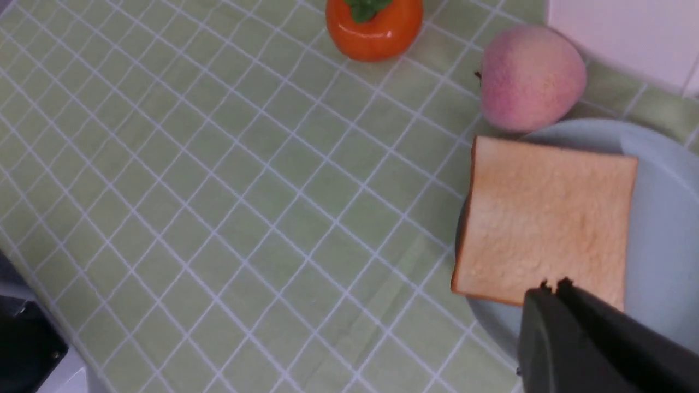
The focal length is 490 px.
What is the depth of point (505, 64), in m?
0.362
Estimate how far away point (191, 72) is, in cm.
57.0
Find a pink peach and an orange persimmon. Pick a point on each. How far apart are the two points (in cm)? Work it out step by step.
Pink peach: at (532, 66), depth: about 35.5 cm
Orange persimmon: at (372, 25), depth: about 43.7 cm
Offset across the image: about 12.7 cm
Depth offset = 43.7 - 35.5 = 8.2 cm
Straight-line distance = sqrt(offset across the image^2 + depth offset^2) = sqrt(12.7^2 + 8.2^2) = 15.1 cm
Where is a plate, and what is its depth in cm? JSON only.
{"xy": [661, 301], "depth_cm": 34.2}
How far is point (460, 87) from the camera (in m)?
0.449
